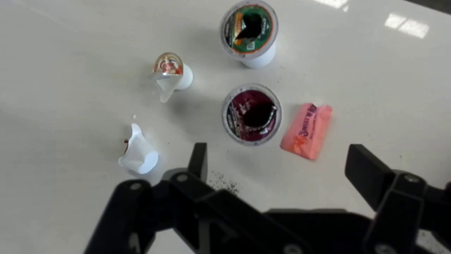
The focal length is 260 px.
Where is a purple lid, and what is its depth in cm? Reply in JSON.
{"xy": [242, 102], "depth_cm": 20.4}
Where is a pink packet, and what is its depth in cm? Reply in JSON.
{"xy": [306, 132], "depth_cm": 22.5}
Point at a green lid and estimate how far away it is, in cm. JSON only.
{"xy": [265, 42], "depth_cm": 20.3}
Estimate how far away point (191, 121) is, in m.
0.264
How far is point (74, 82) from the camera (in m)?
0.309
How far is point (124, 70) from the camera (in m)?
0.291
